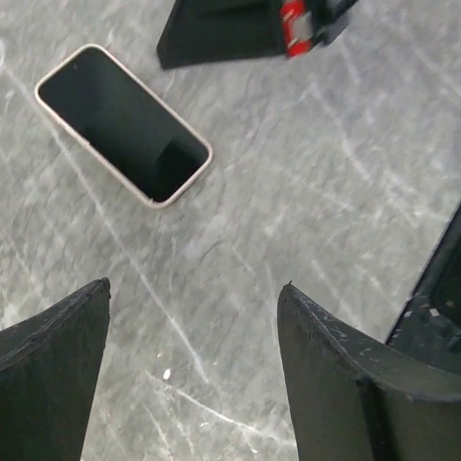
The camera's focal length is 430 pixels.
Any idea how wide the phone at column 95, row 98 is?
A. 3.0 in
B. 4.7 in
A.
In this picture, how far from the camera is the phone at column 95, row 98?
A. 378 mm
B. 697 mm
A.
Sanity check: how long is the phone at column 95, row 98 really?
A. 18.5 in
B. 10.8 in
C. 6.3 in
C.
